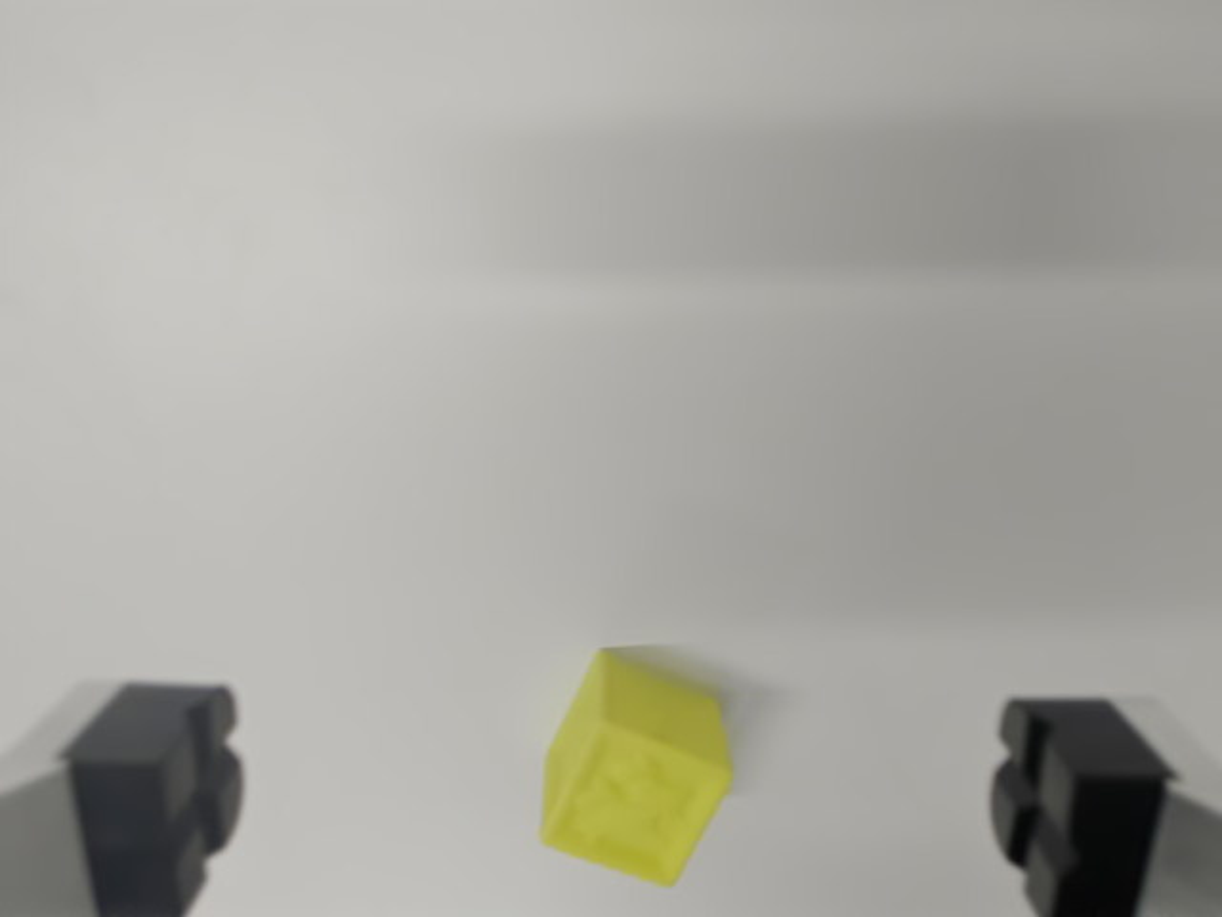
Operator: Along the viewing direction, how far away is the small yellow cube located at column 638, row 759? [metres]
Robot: 0.347
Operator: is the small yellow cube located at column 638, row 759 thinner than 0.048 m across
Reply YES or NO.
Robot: NO.
